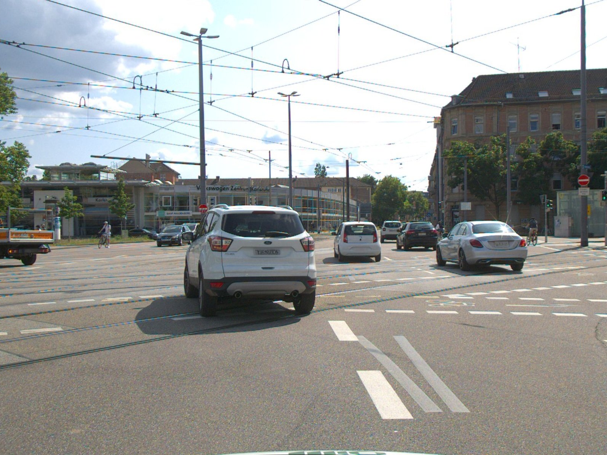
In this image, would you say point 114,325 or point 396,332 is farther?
point 114,325

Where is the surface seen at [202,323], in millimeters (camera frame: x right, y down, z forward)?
(-1469, 1329, 8917)

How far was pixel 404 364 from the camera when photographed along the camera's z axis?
6509 mm

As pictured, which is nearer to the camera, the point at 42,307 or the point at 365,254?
the point at 42,307

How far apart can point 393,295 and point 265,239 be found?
4.28 meters

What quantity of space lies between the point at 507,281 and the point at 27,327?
35.6ft

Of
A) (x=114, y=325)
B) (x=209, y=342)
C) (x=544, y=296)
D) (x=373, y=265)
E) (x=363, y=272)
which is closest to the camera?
(x=209, y=342)

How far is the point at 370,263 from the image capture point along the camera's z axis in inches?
874

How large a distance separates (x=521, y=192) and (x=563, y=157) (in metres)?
6.37

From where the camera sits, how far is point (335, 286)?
1409 cm

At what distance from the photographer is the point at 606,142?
213 feet

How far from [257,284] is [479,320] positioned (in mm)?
3427

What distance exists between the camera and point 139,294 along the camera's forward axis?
12837mm

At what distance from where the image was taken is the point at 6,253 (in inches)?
872

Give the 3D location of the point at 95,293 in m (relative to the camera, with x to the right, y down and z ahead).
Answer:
(-4.52, 1.36, 13.32)

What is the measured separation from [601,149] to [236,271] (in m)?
65.9

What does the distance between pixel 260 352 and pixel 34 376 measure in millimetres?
2345

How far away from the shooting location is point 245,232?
8714mm

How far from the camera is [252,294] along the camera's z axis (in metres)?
8.67

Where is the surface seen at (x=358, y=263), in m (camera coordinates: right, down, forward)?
(1.98, 1.24, 22.20)

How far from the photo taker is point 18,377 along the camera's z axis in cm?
585

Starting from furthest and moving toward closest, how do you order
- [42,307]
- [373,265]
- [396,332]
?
[373,265] → [42,307] → [396,332]
